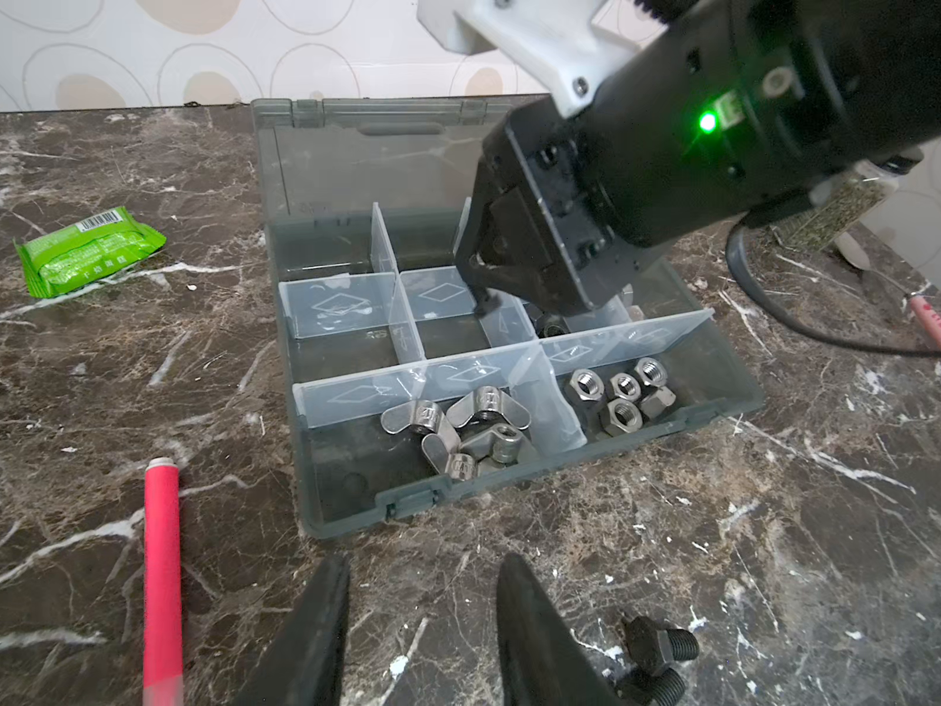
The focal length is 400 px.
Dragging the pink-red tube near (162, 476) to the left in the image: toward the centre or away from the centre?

Away from the centre.

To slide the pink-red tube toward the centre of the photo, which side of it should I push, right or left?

Left.

